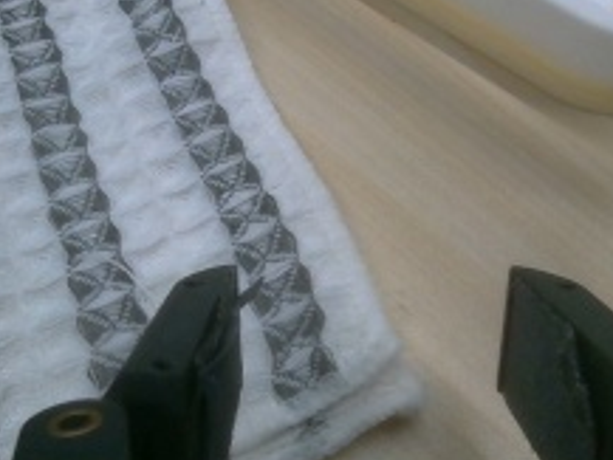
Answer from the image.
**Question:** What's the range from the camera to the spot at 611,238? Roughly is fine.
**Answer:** 14 centimeters from the camera.

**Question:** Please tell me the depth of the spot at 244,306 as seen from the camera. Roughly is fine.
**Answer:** Its depth is about 13 centimeters.

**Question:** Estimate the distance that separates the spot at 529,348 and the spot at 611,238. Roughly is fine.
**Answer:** ~7 centimeters

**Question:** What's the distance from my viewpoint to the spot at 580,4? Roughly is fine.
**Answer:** Somewhere near 15 centimeters.

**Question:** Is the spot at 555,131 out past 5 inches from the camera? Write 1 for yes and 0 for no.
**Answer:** 1

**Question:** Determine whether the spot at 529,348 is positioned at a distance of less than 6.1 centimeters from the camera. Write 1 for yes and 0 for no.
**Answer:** 0

